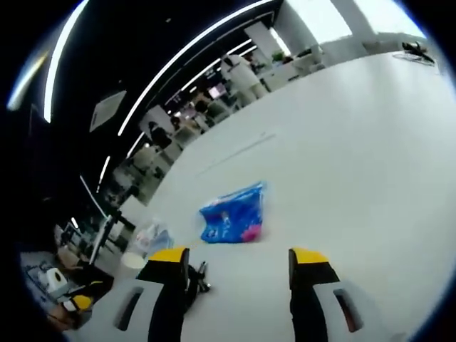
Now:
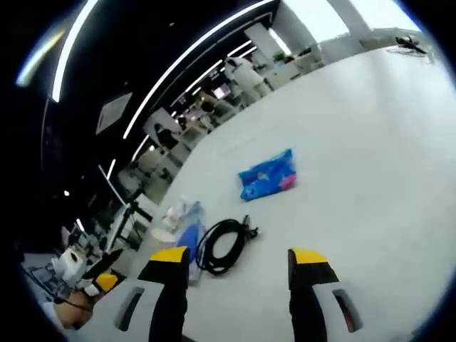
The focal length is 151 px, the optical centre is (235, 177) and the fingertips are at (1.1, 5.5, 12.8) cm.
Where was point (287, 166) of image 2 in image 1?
[253, 211]
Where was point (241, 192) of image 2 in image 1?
[203, 231]
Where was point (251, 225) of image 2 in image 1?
[207, 275]
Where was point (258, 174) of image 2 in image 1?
[222, 213]
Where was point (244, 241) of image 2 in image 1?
[196, 291]
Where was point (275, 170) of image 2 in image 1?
[240, 213]
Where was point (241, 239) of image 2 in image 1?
[194, 288]
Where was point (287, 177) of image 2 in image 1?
[252, 226]
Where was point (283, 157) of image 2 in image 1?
[250, 198]
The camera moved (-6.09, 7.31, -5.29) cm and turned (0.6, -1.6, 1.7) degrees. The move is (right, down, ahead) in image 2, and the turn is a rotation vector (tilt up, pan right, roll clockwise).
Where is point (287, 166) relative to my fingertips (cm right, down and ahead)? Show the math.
In image 1: (253, 211)
Lens distortion: small
With the camera's turn undone = (253, 211) rotated by (-0.6, 1.6, -1.7) degrees = (258, 212)
Parallax in y = 212 − 166 = 46 px
Pixels from centre = 212 − 177 = 35 px
Depth = (focal length × move down − pixels from centre × move ahead) / parallax = (151 × 7.31 − 35 × (-5.29)) / 46 = (1103.81 − (-185.15)) / 46 = 1288.96 / 46 = 28.0 cm
Right of the camera ≈ 10.1 cm
Down from the camera ≈ -2.1 cm
From the fingertips = (right, down, depth) − fingertips = (10.1, -2.1, 28.0) − (1.1, 5.5, 12.8) = (9.0, -7.6, 15.2) cm
Between the fingers? no
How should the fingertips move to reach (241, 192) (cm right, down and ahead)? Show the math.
In image 1: (203, 231)
Lens distortion: too large to triangulate
Estimated depth ≈ 32.2 cm
Right of the camera = (x − centre x) × depth / focal length = (241 − 235) × 32.2 / 151 = 1.3 cm
Down from the camera = (y − centre y) × depth / focal length = (192 − 177) × 32.2 / 151 = 3.2 cm
From the fingertips = (right, down, depth) − fingertips = (1.3, 3.2, 32.2) − (1.1, 5.5, 12.8) = (0.2, -2.3, 19.4) cm
Between the fingers? no
